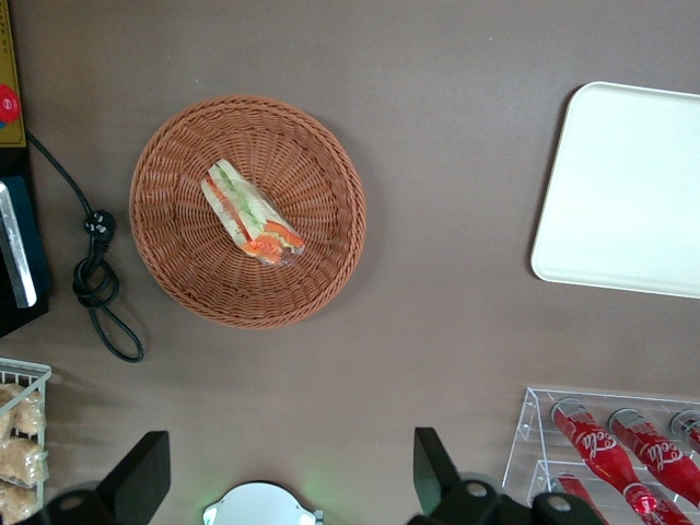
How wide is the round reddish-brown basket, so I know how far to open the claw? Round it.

approximately 0.29 meters

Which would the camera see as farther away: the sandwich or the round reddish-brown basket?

the round reddish-brown basket

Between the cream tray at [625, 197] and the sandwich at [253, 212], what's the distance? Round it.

approximately 0.49 meters

